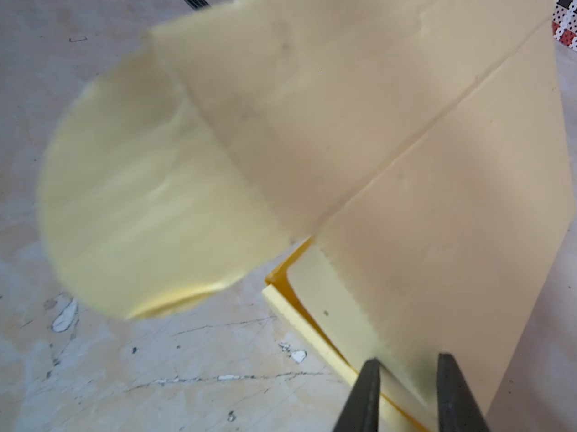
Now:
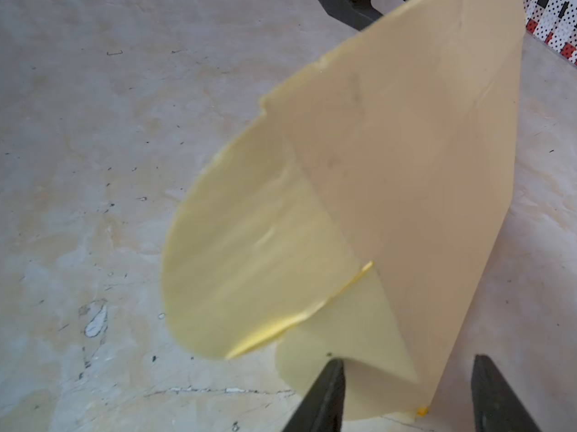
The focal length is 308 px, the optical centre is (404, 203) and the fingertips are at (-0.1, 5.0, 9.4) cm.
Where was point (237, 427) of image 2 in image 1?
[233, 417]
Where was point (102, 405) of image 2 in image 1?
[75, 404]
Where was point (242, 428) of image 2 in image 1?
[239, 417]
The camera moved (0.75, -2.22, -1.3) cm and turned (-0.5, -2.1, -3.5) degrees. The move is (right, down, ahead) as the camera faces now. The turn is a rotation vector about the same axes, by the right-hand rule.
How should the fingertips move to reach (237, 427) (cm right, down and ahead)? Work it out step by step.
In image 1: (233, 417)
Lens distortion: small
Corrected for the turn = (233, 417) rotated by (0.5, 2.1, 3.5) degrees = (236, 399)
Parallax in y = 399 - 427 = -28 px
Pixels from centre = 399 - 203 = 196 px
Depth = (focal length * move down - pixels from centre * move ahead) / parallax = (308 * (-2.22) - 196 * (-1.3)) / (-28) = (-683.76 - (-254.8)) / (-28) = -428.96 / (-28) = 15.3 cm
Right of the camera ≈ -8.3 cm
Down from the camera ≈ 10.5 cm
Offset = (right, down, depth) - fingertips = (-8.3, 10.5, 15.3) - (-0.1, 5.0, 9.4) = (-8.2, 5.5, 5.9) cm
Between the fingers? no
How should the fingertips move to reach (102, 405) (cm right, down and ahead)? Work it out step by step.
In image 1: (75, 404)
Lens distortion: small
Corrected for the turn = (75, 404) rotated by (0.5, 2.1, 3.5) degrees = (89, 374)
Parallax in y = 374 - 405 = -31 px
Pixels from centre = 374 - 203 = 171 px
Depth = (focal length * move down - pixels from centre * move ahead) / parallax = (308 * (-2.22) - 171 * (-1.3)) / (-31) = (-683.76 - (-222.3)) / (-31) = -461.46 / (-31) = 14.9 cm
Right of the camera ≈ -14.7 cm
Down from the camera ≈ 9.2 cm
Offset = (right, down, depth) - fingertips = (-14.7, 9.2, 14.9) - (-0.1, 5.0, 9.4) = (-14.6, 4.2, 5.5) cm
Between the fingers? no
